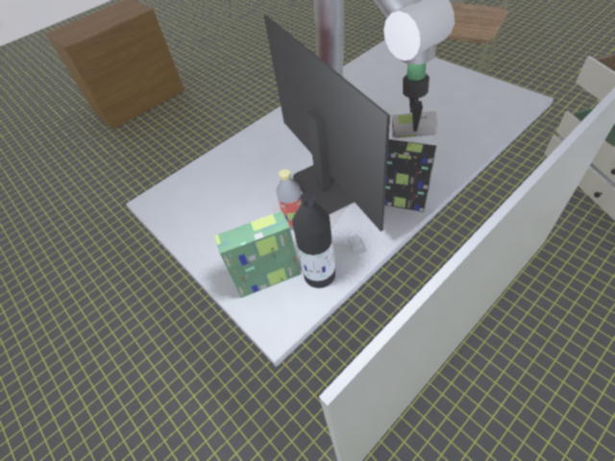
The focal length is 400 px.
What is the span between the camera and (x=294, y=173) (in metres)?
1.354

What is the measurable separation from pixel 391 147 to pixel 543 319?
3.737 ft

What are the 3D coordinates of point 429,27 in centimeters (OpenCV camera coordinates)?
(26.9, -44.9, 87.8)

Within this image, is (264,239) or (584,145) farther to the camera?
(584,145)

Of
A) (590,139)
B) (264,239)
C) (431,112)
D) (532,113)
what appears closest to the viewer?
(264,239)

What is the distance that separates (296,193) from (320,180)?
0.575 feet

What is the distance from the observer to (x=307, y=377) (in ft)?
5.320

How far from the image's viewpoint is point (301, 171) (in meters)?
1.340

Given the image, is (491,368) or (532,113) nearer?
(532,113)

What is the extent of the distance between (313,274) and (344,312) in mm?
831

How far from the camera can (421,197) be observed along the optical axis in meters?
1.142

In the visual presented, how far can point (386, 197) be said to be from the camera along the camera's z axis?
3.905 feet

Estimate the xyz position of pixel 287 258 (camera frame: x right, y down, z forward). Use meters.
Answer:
(-0.051, 0.073, 1.021)

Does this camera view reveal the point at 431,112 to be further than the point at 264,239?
Yes

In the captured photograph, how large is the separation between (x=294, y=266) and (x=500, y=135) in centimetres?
86.6

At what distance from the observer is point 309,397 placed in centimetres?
157.3

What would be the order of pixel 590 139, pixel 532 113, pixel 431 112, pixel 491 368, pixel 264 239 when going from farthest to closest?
pixel 491 368 → pixel 532 113 → pixel 590 139 → pixel 431 112 → pixel 264 239

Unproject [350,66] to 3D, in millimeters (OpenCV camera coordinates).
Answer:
(188, -719, 1741)

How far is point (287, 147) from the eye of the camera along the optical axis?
1444 millimetres

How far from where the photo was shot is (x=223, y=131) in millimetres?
2733

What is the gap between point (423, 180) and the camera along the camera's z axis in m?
1.089

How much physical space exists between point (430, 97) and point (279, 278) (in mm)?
971

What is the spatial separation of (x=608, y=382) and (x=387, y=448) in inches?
34.23
